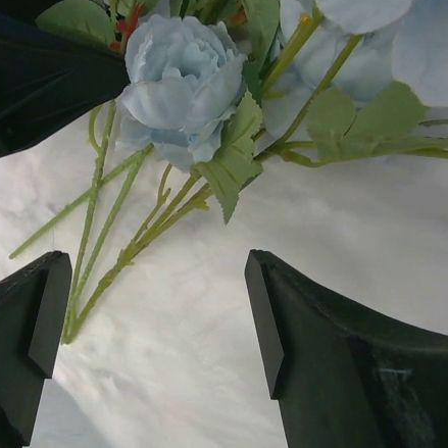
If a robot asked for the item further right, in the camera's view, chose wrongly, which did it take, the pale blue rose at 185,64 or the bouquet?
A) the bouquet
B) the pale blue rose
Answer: B) the pale blue rose
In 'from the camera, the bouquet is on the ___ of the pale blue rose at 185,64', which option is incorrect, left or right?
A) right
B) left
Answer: B) left
